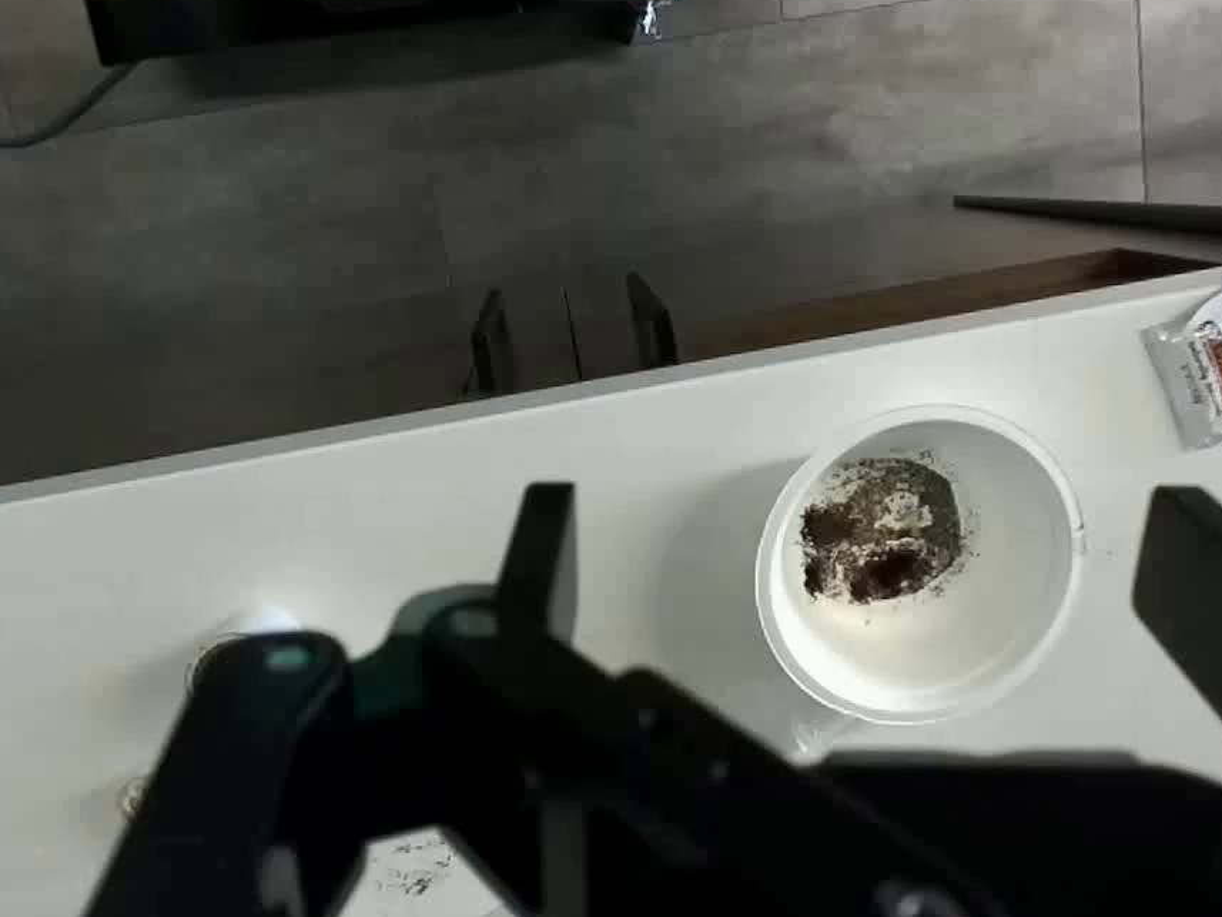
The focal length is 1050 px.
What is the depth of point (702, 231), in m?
1.41
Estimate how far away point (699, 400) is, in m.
0.50
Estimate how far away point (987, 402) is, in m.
0.52
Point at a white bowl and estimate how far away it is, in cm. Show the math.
Pixel: (918, 656)
Edges: (844, 712), (993, 415)
Size in pixels = √((993 - 844)² + (712 - 415)²) = 332 px
True size ≈ 15.2 cm
Depth = focal length × true size / size in pixels = 1050 × 15.2 / 332 = 48.1 cm
